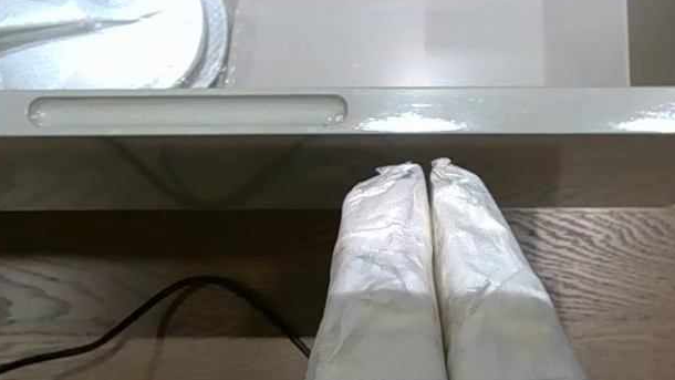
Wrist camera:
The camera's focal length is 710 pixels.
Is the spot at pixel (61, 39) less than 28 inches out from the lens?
yes
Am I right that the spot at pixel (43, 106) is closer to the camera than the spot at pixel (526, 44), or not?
yes
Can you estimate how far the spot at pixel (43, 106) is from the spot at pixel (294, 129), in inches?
I'd say 3.8 inches.
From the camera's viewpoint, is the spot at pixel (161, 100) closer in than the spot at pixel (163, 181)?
yes
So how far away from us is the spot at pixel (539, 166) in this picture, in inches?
About 13.1 inches.
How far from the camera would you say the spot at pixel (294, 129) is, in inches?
10.6 inches, roughly.
